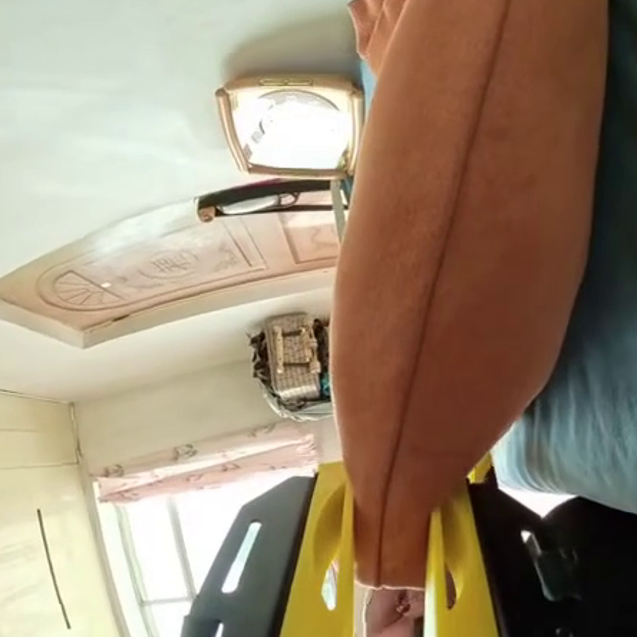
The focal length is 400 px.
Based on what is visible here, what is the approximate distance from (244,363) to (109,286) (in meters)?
1.725

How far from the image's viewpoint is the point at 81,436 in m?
3.976

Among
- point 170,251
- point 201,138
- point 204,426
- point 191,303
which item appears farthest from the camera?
point 204,426

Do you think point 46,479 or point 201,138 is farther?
point 46,479

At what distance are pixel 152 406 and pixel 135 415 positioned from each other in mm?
223

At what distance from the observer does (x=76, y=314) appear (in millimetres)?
2662

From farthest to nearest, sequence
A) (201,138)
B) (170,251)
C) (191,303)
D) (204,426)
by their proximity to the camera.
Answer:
(204,426), (191,303), (170,251), (201,138)

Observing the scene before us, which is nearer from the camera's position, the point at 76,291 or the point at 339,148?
the point at 339,148

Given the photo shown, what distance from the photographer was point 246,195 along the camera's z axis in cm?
179.8

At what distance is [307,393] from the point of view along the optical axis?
3140mm

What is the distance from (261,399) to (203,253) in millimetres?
1840

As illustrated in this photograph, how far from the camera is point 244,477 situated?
362.4cm

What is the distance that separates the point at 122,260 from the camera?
2.226 meters

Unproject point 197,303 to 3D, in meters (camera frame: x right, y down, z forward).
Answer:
(-0.857, -0.140, 2.916)

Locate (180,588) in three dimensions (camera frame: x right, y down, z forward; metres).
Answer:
(-1.702, 2.828, 3.692)

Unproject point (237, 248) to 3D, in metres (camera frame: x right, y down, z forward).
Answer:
(-0.470, -0.419, 2.425)

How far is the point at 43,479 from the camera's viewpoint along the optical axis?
3344mm

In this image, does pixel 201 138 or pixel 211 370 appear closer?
pixel 201 138

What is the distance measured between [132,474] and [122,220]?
2.977 m

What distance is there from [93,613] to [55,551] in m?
0.815

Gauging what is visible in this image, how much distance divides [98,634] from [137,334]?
310.5 centimetres

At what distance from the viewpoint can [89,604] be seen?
3.130 m

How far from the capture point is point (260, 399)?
12.549ft
